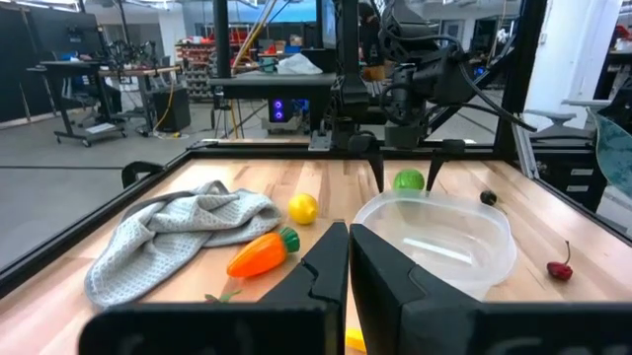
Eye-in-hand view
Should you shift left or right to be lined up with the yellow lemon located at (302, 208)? I'm going with left.
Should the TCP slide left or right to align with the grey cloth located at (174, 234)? Left for the grey cloth located at (174, 234).
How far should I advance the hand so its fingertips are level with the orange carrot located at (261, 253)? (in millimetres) The orange carrot located at (261, 253) is 212 millimetres ahead.
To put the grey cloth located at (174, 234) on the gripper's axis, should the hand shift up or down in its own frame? In the gripper's frame, pointing straight at the grey cloth located at (174, 234) requires the gripper to move down.
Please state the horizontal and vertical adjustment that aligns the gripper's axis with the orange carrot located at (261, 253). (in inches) In the gripper frame, pointing the fingers straight at the orange carrot located at (261, 253) calls for a shift of 3.0 inches left and 5.7 inches down.
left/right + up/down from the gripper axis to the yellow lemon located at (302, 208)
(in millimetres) The sideways and vertical offset from the gripper's axis to the yellow lemon located at (302, 208) is 34 millimetres left and 137 millimetres down.
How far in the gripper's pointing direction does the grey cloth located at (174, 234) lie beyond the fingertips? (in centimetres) About 27.8 centimetres.
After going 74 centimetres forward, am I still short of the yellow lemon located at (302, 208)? Nope
